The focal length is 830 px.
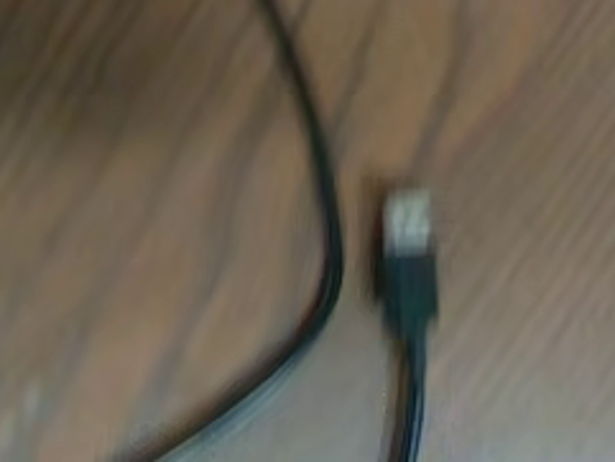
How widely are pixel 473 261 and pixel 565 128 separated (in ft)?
0.139

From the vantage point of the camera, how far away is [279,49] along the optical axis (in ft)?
0.722

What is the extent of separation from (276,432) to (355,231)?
5.6 cm

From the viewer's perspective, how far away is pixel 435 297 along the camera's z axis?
0.219 m

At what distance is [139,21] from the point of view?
0.714 ft

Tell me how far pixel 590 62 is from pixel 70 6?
13.9 cm

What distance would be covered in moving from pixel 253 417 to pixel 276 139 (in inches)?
2.88

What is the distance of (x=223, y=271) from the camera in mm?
217

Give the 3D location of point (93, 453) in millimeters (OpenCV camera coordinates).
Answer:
(-56, 58, 213)

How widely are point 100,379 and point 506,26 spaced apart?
0.142 meters

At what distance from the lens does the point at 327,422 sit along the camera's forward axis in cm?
21.8

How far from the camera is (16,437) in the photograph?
8.32 inches

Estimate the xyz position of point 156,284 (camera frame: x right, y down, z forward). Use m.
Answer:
(-0.040, 0.014, 0.216)

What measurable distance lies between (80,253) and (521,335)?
0.117 meters

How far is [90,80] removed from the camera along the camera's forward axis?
0.216 meters

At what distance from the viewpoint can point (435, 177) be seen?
0.223m

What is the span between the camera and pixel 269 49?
22.0 centimetres

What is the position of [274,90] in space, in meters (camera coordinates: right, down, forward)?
(-0.009, -0.037, 0.220)
